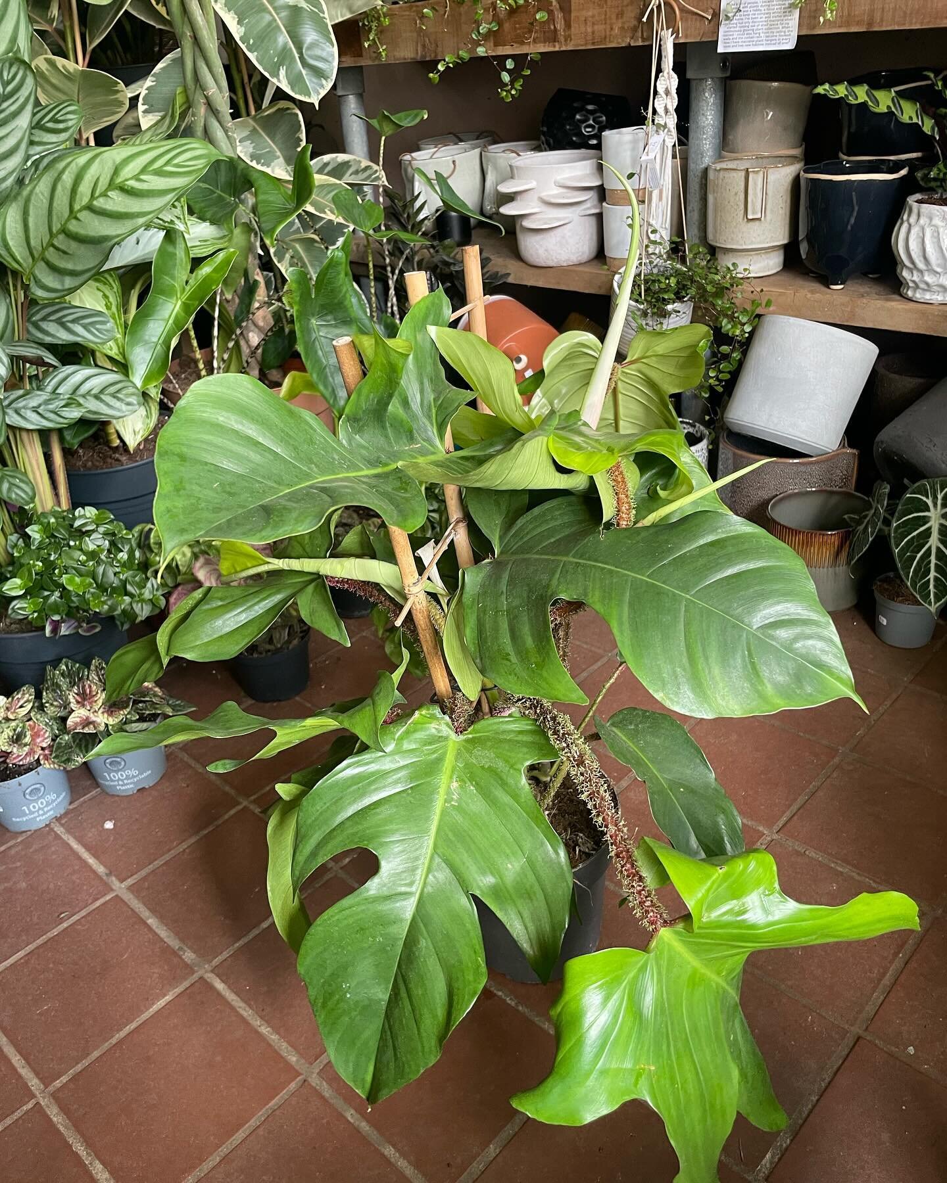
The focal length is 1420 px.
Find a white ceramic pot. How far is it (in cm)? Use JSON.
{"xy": [799, 384], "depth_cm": 188.5}
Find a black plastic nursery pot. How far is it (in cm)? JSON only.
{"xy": [574, 928], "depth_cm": 139.7}
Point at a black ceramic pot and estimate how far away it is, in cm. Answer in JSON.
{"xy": [850, 217], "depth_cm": 179.2}
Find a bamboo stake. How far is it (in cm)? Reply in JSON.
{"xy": [400, 547], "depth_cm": 120.6}
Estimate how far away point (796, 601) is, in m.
1.101
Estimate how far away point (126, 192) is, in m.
1.376
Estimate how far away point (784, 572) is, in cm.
111.4
